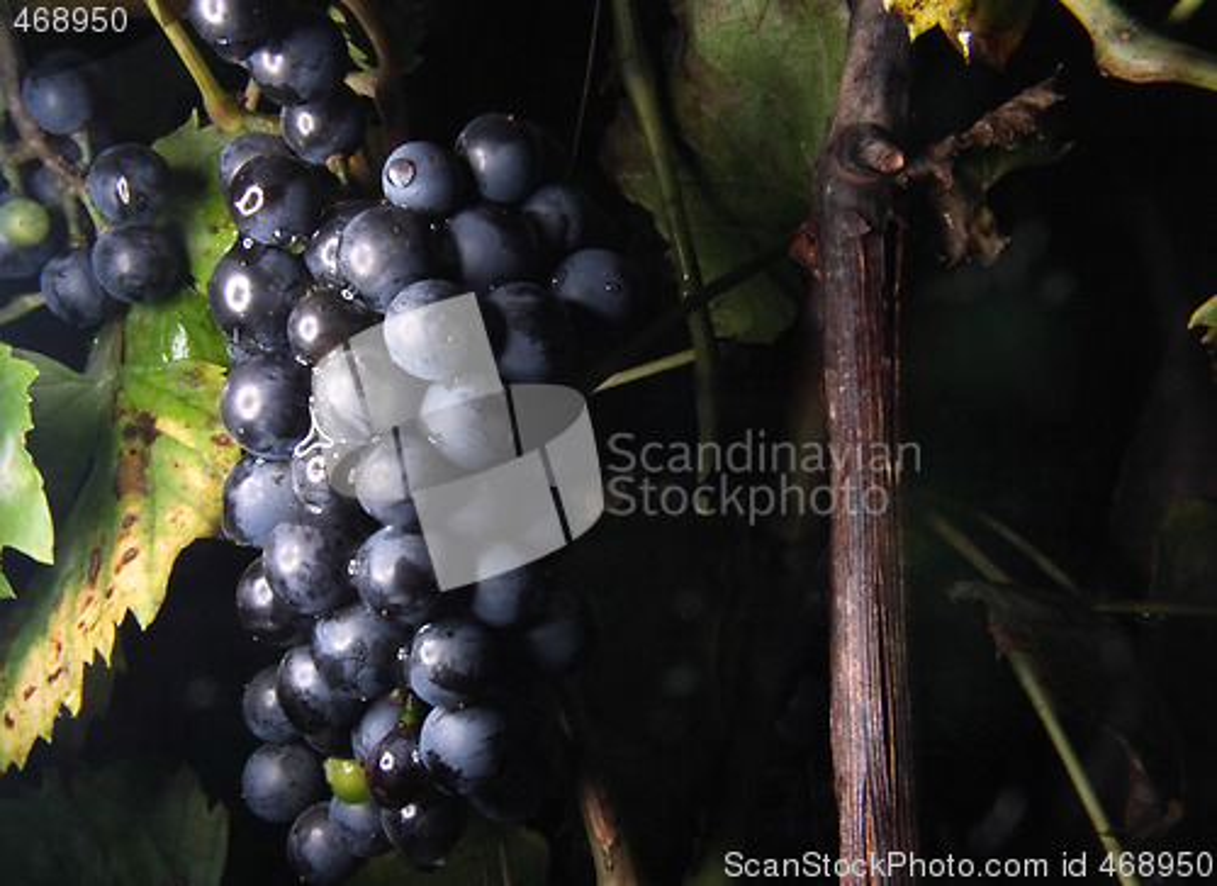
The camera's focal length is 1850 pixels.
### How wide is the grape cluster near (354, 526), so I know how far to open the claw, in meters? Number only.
0.065

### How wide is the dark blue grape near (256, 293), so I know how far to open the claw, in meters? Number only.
0.014

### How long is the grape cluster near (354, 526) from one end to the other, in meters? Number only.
0.137

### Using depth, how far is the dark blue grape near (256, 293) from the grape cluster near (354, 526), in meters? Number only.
0.041

